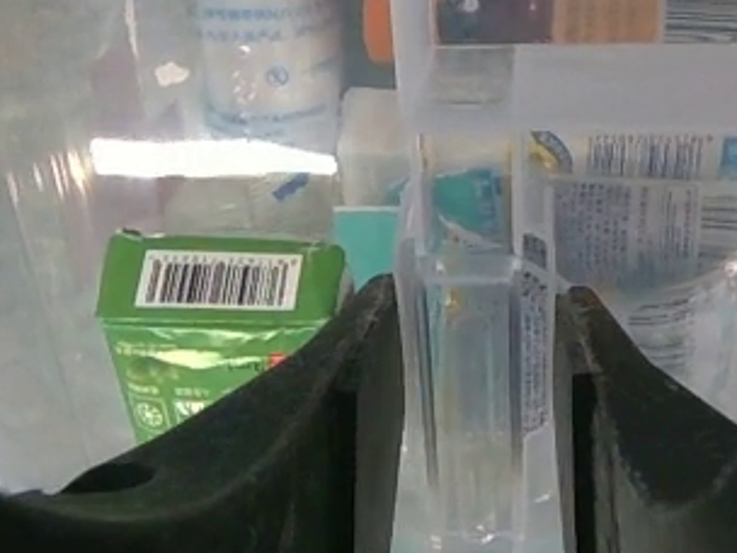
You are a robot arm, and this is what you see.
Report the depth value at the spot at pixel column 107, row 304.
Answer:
Roughly 5.5 inches.
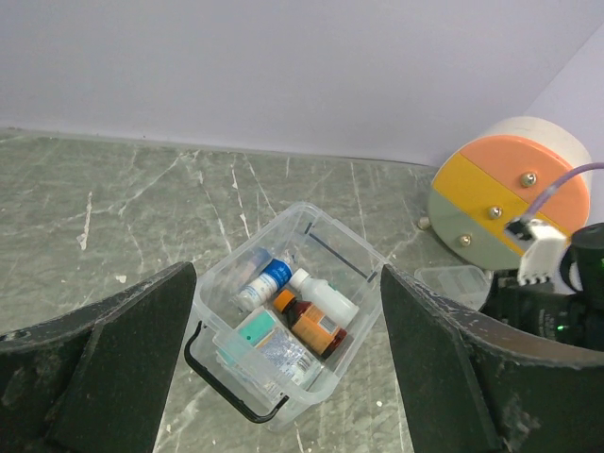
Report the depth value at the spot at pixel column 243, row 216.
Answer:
Roughly 23.7 inches.
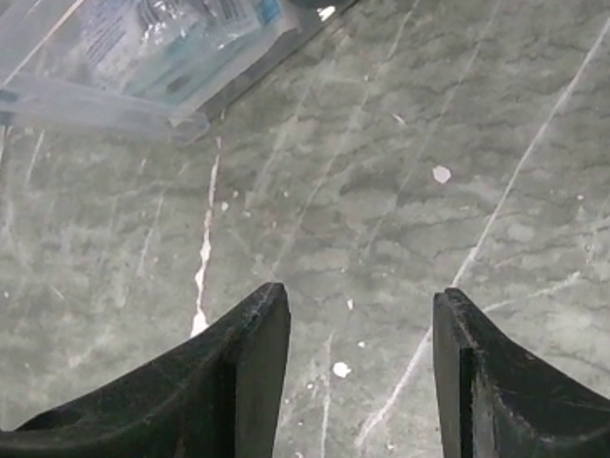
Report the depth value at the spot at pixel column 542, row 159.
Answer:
Roughly 9.3 inches.
